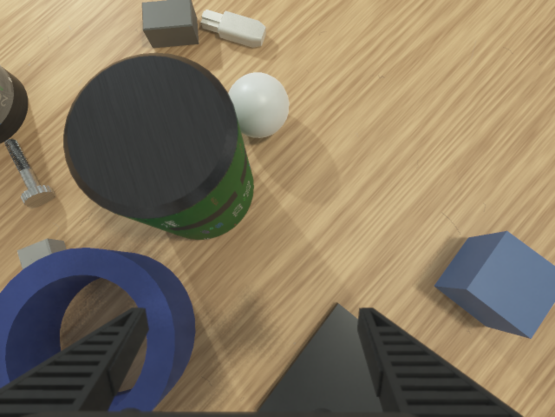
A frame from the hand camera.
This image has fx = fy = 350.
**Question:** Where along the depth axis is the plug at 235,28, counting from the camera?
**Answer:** Looking through the camera, the plug at 235,28 is about 0.263 metres away.

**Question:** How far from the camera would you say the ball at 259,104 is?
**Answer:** The picture puts the ball at 259,104 at a depth of 0.222 metres.

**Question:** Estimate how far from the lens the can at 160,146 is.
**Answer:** The camera is separated from the can at 160,146 by 0.145 metres.

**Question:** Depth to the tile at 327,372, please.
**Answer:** The tile at 327,372 lies at roughly 0.227 metres from the camera.

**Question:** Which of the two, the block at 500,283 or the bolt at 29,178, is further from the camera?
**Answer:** Ranking the block at 500,283 and the bolt at 29,178 by depth, the farther comes out as the bolt.

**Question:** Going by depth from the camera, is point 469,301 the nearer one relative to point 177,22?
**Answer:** yes

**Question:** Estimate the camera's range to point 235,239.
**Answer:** Looking through the camera, point 235,239 is about 0.248 metres away.

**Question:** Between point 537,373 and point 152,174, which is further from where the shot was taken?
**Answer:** In terms of distance to the camera, between point 152,174 and point 537,373 the larger belongs to point 537,373.

